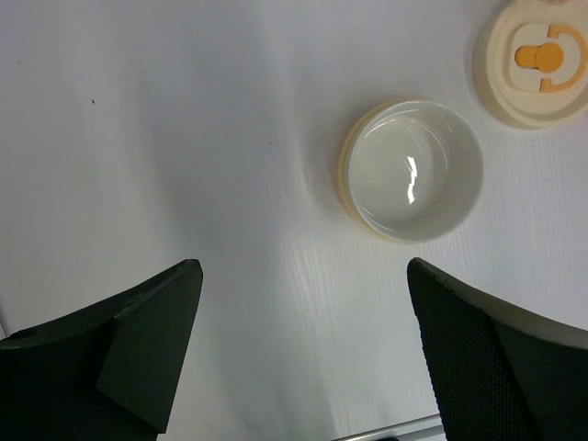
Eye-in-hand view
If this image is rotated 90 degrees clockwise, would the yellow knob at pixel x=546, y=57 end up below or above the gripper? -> Below.
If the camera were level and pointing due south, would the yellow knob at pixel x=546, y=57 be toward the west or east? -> West.
